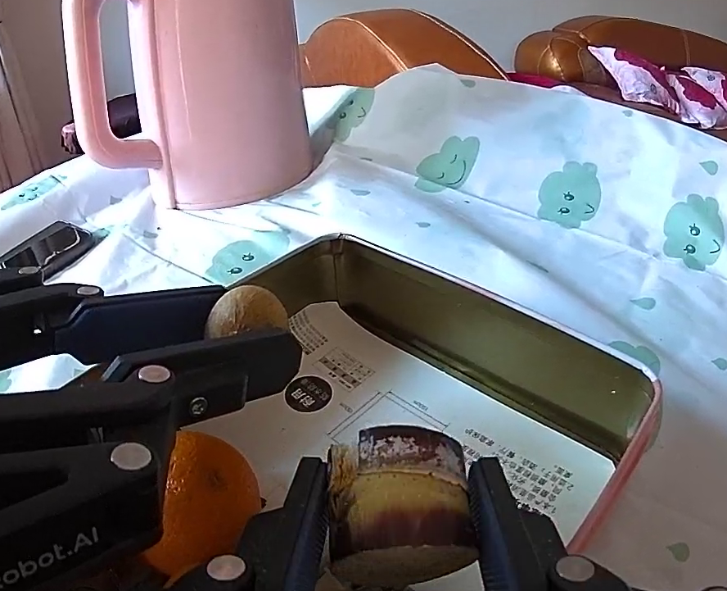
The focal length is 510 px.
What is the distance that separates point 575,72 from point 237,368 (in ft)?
8.28

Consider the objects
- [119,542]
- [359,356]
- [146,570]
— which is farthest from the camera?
[359,356]

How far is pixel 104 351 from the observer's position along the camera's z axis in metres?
0.13

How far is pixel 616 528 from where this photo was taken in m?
0.14

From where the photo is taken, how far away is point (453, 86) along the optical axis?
398 millimetres

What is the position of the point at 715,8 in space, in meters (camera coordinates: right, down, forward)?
(2.387, -2.105, 2.455)

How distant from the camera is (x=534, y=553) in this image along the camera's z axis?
0.08 metres

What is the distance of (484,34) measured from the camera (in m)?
2.34

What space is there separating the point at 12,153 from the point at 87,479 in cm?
218.7

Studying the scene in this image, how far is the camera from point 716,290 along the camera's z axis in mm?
246

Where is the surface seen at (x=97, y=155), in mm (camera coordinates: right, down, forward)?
(-190, -103, 313)

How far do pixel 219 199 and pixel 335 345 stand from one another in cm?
19.8

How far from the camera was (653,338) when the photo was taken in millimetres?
216

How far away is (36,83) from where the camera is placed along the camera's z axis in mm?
1715

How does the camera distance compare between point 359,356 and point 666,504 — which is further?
point 359,356

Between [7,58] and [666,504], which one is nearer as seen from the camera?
[666,504]

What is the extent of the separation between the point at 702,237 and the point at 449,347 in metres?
0.21
